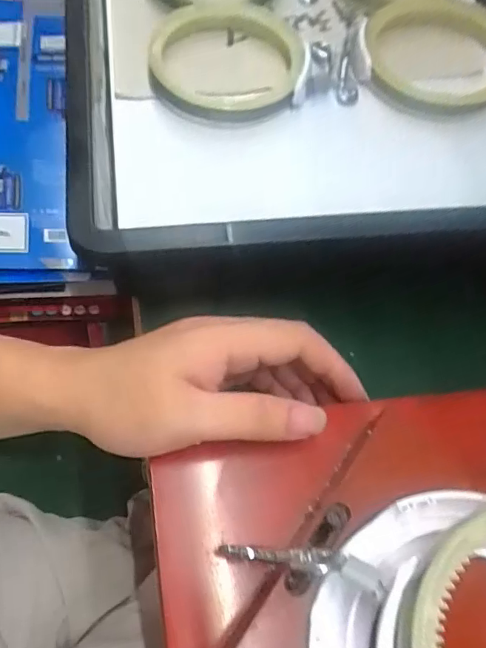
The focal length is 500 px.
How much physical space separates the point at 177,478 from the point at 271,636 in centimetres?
8.2

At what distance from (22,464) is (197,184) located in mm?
813

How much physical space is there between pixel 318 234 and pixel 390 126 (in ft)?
0.70

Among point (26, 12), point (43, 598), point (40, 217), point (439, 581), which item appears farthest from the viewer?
point (26, 12)

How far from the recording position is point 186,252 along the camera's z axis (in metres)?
0.28

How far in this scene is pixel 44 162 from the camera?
51.5cm

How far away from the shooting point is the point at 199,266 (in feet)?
0.98

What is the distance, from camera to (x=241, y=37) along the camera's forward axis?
0.48 meters

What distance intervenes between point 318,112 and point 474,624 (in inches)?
14.91

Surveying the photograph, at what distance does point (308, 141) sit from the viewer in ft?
1.46

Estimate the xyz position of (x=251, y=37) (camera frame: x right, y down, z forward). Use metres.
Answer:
(0.003, -0.240, 0.475)

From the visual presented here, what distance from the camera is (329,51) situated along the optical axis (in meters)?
0.46

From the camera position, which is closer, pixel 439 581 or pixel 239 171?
pixel 439 581

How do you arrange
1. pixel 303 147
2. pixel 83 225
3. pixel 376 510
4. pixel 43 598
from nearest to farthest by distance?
pixel 376 510
pixel 83 225
pixel 43 598
pixel 303 147

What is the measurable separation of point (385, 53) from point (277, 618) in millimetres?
451

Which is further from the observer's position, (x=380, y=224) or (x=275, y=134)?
(x=275, y=134)

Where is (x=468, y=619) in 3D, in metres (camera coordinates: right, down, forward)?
(0.091, 0.121, 0.200)

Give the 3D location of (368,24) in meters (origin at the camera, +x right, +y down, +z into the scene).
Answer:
(0.099, -0.242, 0.473)

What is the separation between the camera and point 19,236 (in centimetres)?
47.7

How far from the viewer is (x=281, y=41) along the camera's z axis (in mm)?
464

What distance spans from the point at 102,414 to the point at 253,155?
0.28m

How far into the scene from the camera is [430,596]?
18.1 centimetres

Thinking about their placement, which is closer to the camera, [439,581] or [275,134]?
[439,581]
